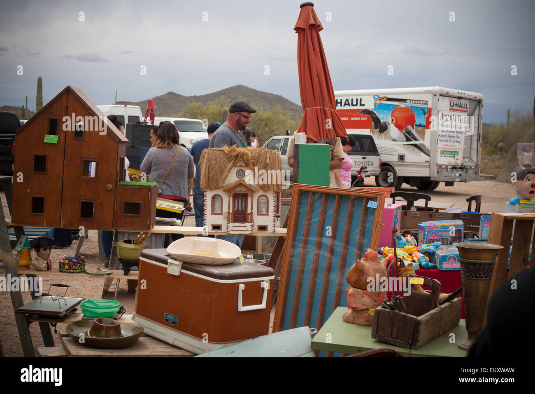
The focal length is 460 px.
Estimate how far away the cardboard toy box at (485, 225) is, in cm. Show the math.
Edge pixels: (486, 214), (483, 239)
Actual size ≈ 26.5 cm
Apparent size = sqrt((486 - 483)^2 + (239 - 214)^2) = 25 px
Depth = focal length * actual size / apparent size = 460 * 26.5 / 25 = 487.6 cm
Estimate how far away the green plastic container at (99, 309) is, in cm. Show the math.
Edge pixels: (80, 307), (119, 307)
Actual size ≈ 26.1 cm
Apparent size = 119 - 80 = 39 px
Depth = focal length * actual size / apparent size = 460 * 26.1 / 39 = 307.8 cm
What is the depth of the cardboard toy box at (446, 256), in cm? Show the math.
Edge pixels: (431, 257), (459, 257)
Actual size ≈ 23.1 cm
Apparent size = 459 - 431 = 28 px
Depth = focal length * actual size / apparent size = 460 * 23.1 / 28 = 379.5 cm
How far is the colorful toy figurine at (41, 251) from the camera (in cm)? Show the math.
Edge pixels: (42, 236), (40, 270)
Actual size ≈ 30.3 cm
Apparent size = sqrt((42 - 40)^2 + (270 - 236)^2) = 34 px
Depth = focal length * actual size / apparent size = 460 * 30.3 / 34 = 409.9 cm
